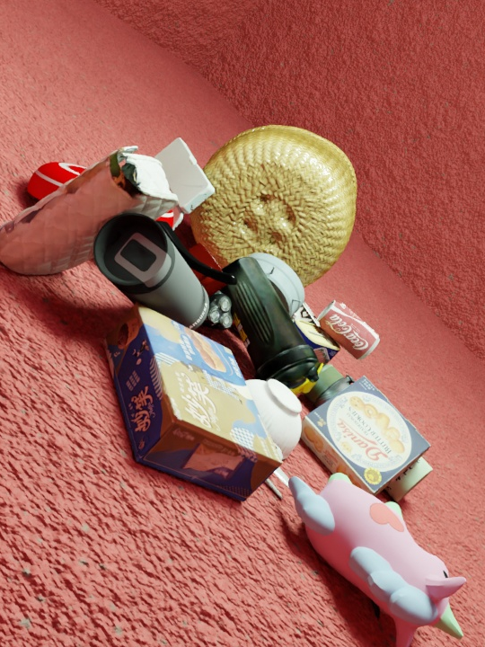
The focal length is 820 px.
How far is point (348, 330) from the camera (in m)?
1.298
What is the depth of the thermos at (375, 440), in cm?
127.6
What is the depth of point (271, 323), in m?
1.182
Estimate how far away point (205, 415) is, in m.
0.890
